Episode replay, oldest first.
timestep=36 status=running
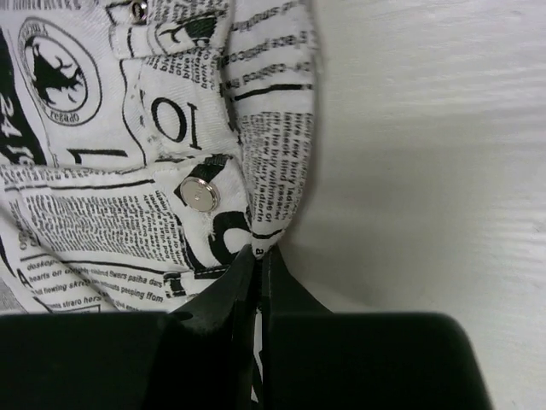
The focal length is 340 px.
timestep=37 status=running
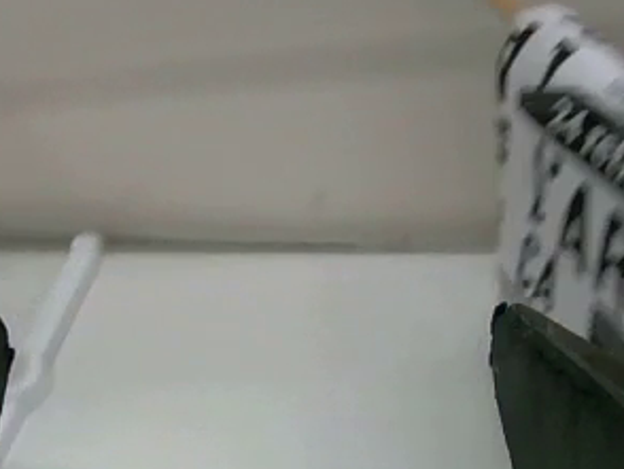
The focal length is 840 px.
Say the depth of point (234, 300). 813 millimeters.
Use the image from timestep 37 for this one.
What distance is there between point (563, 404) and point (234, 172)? They're about 696 millimeters apart.
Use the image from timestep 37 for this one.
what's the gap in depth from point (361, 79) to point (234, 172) I'd say 115 millimeters.
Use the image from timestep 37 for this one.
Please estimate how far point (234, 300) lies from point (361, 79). About 258 millimeters, straight-line.
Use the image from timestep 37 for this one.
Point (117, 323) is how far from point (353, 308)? My estimate is 243 millimeters.
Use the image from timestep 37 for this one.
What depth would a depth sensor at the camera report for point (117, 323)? I'd estimate 836 millimeters.
